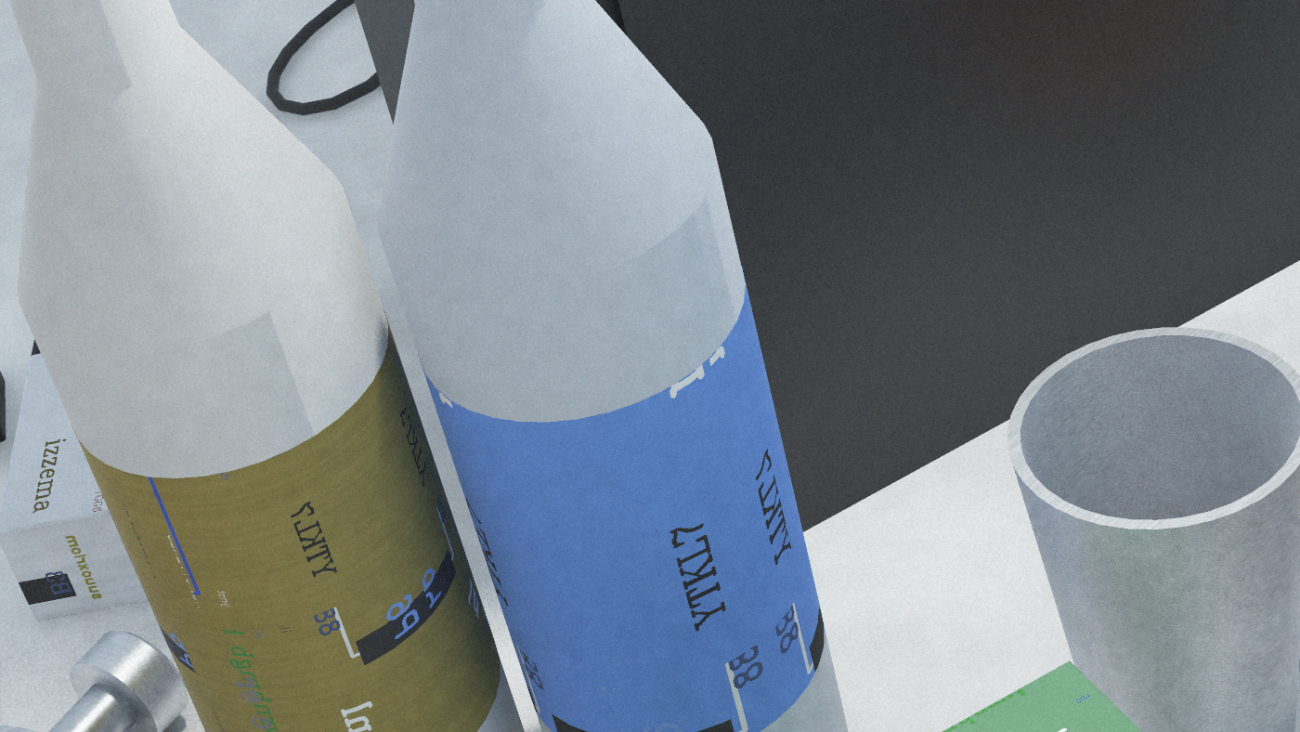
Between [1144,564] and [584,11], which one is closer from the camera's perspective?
[584,11]

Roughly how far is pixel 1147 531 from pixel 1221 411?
0.066 metres

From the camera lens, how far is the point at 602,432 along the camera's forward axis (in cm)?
61.4

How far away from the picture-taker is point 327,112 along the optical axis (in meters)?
1.014

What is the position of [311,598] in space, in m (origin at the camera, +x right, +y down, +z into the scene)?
(-0.078, 0.053, 0.648)

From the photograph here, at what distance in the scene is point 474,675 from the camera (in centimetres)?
69.5

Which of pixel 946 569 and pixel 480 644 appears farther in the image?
pixel 946 569

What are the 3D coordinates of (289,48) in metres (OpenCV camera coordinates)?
(-0.134, -0.118, 1.046)

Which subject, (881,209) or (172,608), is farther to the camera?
(881,209)

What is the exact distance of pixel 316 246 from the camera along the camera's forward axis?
2.008ft

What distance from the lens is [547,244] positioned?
1.924ft

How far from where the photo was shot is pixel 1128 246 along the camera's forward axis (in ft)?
2.628

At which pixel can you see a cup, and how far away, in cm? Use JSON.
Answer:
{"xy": [1180, 582], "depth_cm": 63.0}

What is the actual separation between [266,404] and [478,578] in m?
0.200

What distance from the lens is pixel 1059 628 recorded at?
74.3 centimetres

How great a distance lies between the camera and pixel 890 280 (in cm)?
76.2

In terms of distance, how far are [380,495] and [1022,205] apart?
0.219 metres

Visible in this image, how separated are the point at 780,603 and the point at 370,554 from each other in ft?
0.321
